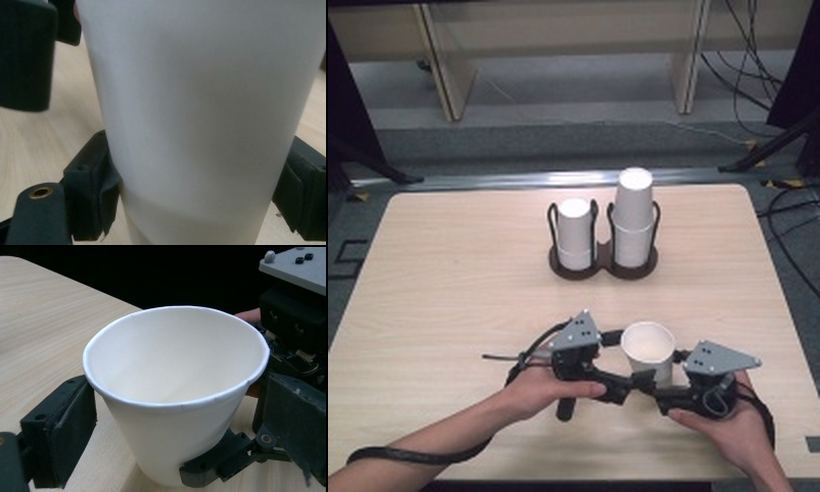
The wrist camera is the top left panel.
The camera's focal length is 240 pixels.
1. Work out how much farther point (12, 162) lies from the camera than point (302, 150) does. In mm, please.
96 millimetres
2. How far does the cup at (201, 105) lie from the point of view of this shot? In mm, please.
47 millimetres
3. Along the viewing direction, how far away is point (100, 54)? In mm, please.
50 millimetres
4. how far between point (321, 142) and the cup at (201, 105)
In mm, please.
157 millimetres
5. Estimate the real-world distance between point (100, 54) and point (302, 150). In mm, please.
65 millimetres
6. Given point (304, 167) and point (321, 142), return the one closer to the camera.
point (304, 167)
